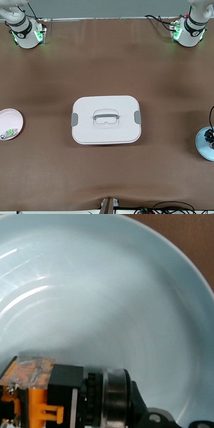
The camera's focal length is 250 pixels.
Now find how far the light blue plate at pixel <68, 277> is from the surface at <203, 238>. About 3.2 inches apart.
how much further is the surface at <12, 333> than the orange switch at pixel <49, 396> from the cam The surface at <12, 333> sits 1.1 inches further back.
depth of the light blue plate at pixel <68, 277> It's roughly 5.5 inches from the lens.
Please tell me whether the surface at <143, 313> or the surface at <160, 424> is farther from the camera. The surface at <143, 313> is the farther one.
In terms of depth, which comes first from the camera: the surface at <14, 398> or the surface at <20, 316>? The surface at <14, 398> is nearer the lens.
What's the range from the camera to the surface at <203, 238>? Approximately 5.7 inches.
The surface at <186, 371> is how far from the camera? I'd say 6.1 inches.
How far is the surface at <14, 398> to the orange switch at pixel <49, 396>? Best guess: 0.7 inches.
